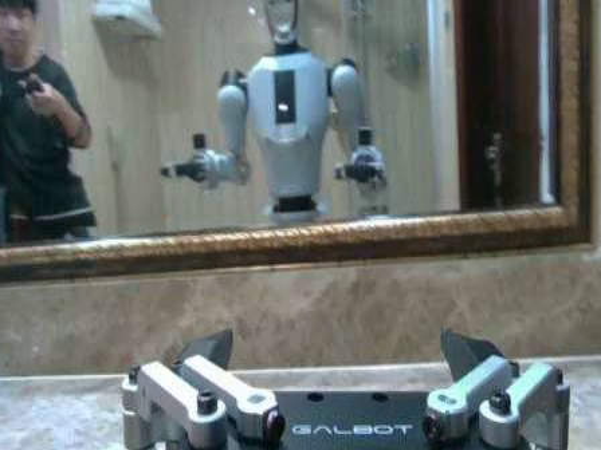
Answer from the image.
**Question:** distance camera pixel (478, 196)
Use metres.
**Answer:** 1.72

**Question:** From the camera's point of view, is pixel (116, 189) or pixel (20, 139) farther away?
**Answer:** pixel (116, 189)

**Question:** Depth of pixel (432, 101) from the viewer, in metres?
**Answer:** 2.17

**Question:** Give me the range from the camera to pixel (20, 85). Use metres.
**Answer:** 1.67

**Question:** What's the camera's distance to pixel (171, 94), in metres?
**Answer:** 3.04

**Question:** In this picture, how far from the camera is pixel (597, 417), in metres?
**Answer:** 0.53

**Question:** What is the true 3D distance from pixel (20, 85) to pixel (116, 189), in metres?
**Answer:** 1.00

